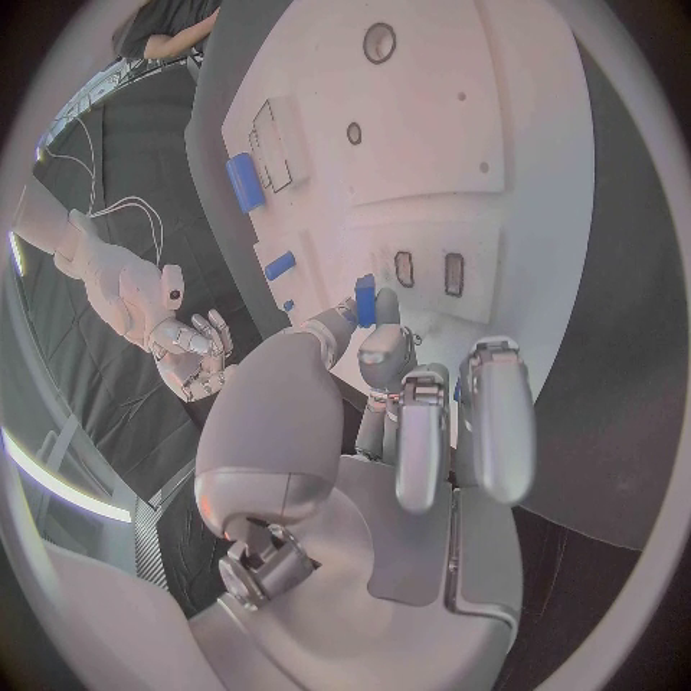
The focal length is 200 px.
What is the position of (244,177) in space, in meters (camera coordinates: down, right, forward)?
(-0.166, -0.129, 0.185)

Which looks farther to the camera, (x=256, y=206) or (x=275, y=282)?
(x=275, y=282)

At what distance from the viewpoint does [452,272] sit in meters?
0.109

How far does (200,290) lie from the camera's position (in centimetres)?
87.0

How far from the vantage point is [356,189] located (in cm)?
12.5

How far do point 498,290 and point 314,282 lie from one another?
0.605ft

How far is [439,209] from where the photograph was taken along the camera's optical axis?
0.325 ft

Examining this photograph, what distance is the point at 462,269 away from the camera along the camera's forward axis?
0.103 m

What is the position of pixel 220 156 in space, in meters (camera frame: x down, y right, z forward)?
(-0.273, -0.230, 0.242)

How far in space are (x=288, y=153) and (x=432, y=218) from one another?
126mm

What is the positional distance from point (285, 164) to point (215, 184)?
1.125 ft

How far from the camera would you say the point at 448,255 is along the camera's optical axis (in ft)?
0.345

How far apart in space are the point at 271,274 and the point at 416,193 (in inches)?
6.54

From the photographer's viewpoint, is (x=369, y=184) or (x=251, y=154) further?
(x=251, y=154)

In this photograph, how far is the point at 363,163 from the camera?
0.109 meters

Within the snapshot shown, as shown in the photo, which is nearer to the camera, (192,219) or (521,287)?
(521,287)

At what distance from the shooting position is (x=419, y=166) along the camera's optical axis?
0.088 meters
